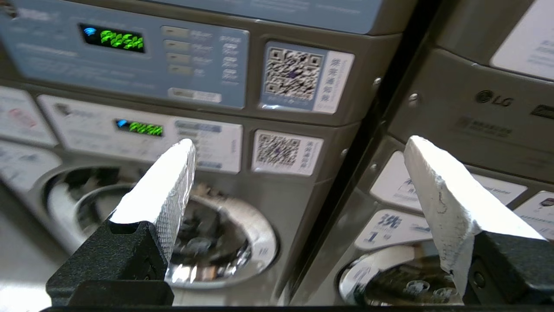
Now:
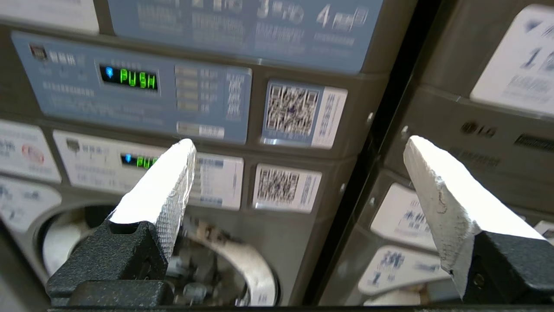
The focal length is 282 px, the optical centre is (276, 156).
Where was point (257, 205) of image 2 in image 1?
[256, 169]
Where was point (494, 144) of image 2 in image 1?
[507, 114]
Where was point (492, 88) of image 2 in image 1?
[517, 53]
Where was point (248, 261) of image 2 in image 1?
[248, 218]
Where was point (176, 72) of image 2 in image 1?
[165, 32]
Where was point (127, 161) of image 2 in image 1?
[120, 126]
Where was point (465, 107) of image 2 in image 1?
[482, 73]
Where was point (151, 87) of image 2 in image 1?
[138, 49]
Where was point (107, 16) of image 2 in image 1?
out of view
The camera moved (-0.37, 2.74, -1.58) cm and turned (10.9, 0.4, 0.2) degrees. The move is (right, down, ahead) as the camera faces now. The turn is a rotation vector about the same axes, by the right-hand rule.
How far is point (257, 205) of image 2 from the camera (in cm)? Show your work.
Same point in image 1: (256, 169)
Lens distortion: small
Without the rotation = (256, 169) rotated by (-10.9, -0.4, -0.2) degrees = (254, 224)
Disparity in y = 224 - 205 = 19 px
Pixels from centre = 224 - 156 = 68 px
Depth = (focal length × move down - pixels from centre × move ahead) / disparity = (282 × 2.74 - 68 × (-1.58)) / 19 = (772.68 - (-107.44)) / 19 = 880.12 / 19 = 46.3 cm
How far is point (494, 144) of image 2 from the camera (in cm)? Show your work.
Same point in image 1: (507, 114)
Lens distortion: small
Without the rotation = (507, 114) rotated by (-10.9, -0.4, -0.2) degrees = (501, 167)
Disparity in y = 167 - 144 = 23 px
Pixels from centre = 167 - 156 = 11 px
Depth = (focal length × move down - pixels from centre × move ahead) / disparity = (282 × 2.74 - 11 × (-1.58)) / 23 = (772.68 - (-17.38)) / 23 = 790.06 / 23 = 34.4 cm
